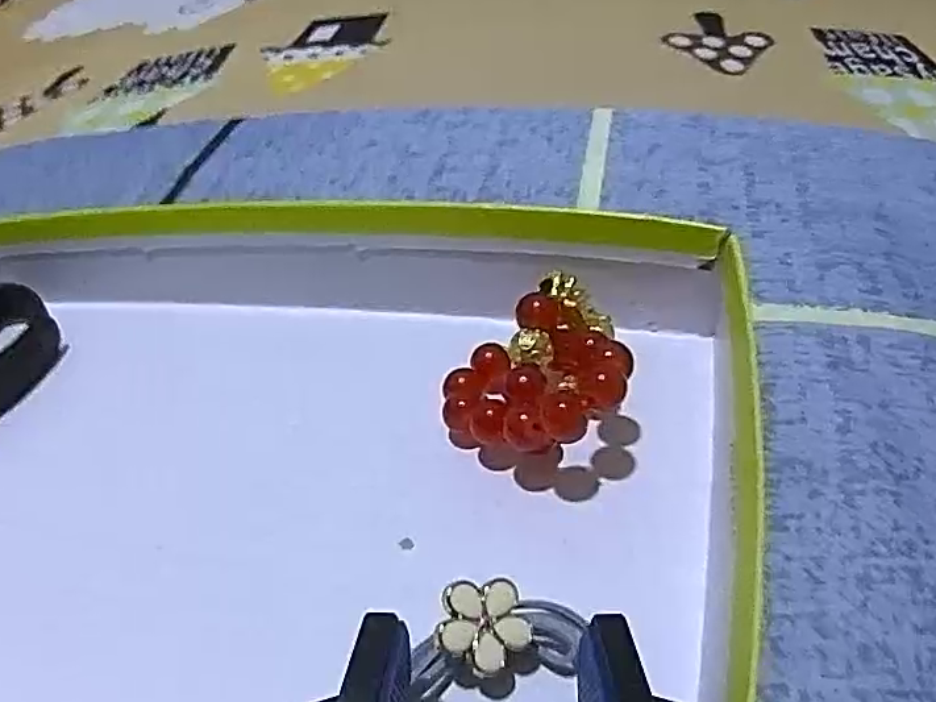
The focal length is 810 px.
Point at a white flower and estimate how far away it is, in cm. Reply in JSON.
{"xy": [482, 626], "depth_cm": 14.1}
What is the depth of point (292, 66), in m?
0.539
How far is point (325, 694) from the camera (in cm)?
14.6
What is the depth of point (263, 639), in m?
0.154
